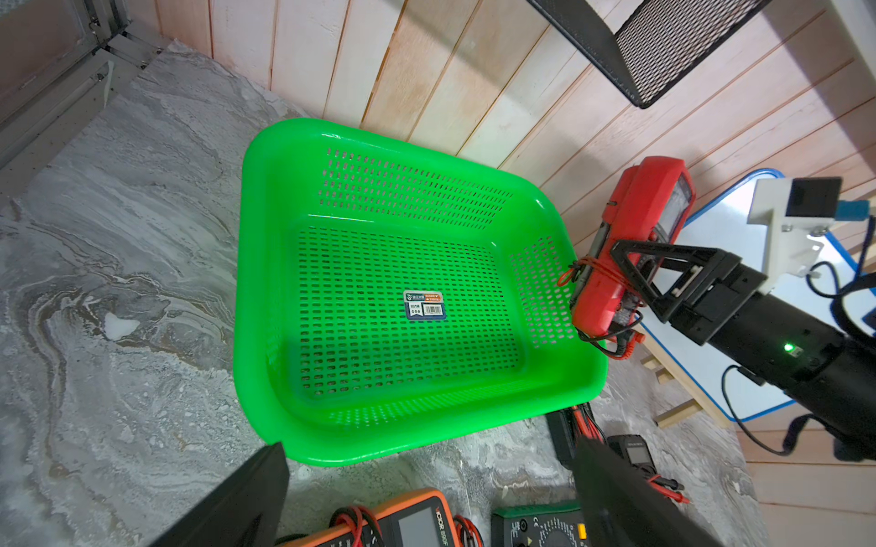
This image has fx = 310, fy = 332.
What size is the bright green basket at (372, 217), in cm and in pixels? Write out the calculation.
True span ~ 26.5 cm
Edges: (357, 129), (438, 441)
Span in the image = sqrt((438 - 357)**2 + (441 - 129)**2) = 322 px
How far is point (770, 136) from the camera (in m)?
0.380
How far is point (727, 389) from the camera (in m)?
0.433
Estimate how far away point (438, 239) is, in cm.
41.8
